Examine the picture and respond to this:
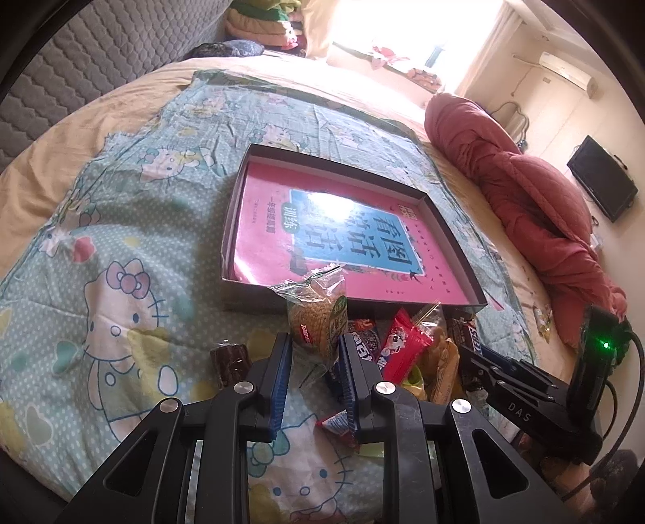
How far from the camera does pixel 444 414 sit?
0.201 ft

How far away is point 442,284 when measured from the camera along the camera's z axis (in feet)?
0.97

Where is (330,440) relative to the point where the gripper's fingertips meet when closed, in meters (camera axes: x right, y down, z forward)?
(0.009, 0.081, 0.018)

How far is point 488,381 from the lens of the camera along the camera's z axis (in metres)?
0.15

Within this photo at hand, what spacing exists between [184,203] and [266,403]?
0.23 meters

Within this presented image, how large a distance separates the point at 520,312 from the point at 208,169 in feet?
1.91

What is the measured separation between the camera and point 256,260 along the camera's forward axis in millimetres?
214

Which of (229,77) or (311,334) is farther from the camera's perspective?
(229,77)

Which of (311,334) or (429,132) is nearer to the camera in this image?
(311,334)

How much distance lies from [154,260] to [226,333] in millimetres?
90

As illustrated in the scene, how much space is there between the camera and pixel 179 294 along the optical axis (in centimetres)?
16.6

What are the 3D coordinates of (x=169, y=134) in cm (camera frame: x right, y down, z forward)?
(-22.8, -22.0, 28.8)

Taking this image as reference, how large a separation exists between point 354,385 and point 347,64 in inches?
119.05

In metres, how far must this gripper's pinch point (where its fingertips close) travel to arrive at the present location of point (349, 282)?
0.12

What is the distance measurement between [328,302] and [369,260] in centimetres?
17.3

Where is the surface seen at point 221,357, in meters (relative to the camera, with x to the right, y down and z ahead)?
(-0.060, 0.051, 0.141)

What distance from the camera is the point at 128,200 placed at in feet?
0.65

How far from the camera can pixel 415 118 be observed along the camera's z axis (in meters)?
0.95

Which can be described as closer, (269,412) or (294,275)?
(269,412)

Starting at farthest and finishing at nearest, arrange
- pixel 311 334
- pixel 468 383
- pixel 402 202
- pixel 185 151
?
pixel 402 202 > pixel 185 151 > pixel 468 383 > pixel 311 334

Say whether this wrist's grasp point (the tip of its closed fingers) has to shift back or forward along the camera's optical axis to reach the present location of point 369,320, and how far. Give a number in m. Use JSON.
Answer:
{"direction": "forward", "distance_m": 0.070}

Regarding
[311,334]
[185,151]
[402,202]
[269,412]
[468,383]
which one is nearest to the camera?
[269,412]

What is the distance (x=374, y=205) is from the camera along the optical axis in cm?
35.1

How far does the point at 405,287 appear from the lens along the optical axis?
26.7 centimetres

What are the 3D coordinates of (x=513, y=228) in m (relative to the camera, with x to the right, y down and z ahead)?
(0.607, -0.148, 0.587)

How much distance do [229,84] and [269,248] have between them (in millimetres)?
566

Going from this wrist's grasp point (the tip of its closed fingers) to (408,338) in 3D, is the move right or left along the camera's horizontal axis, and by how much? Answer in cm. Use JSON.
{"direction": "right", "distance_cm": 6.6}
